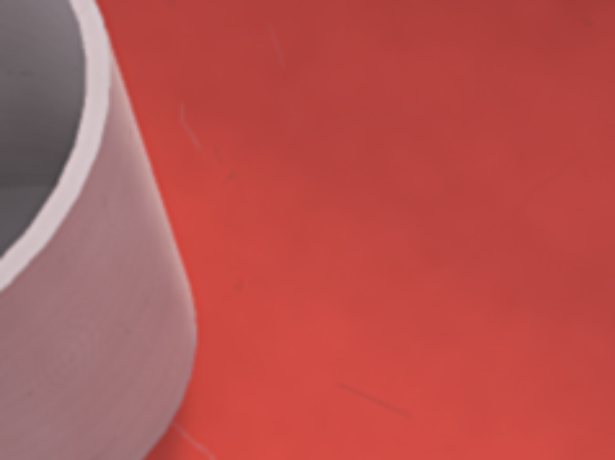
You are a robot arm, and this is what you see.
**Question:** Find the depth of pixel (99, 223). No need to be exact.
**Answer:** 12 centimetres

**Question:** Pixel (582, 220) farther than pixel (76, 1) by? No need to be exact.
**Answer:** 9 centimetres

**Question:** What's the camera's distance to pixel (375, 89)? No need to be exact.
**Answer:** 23 centimetres

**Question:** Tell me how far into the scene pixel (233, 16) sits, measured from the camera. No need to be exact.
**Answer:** 24 centimetres

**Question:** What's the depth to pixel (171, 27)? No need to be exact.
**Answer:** 24 centimetres

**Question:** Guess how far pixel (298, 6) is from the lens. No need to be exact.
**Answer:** 24 centimetres

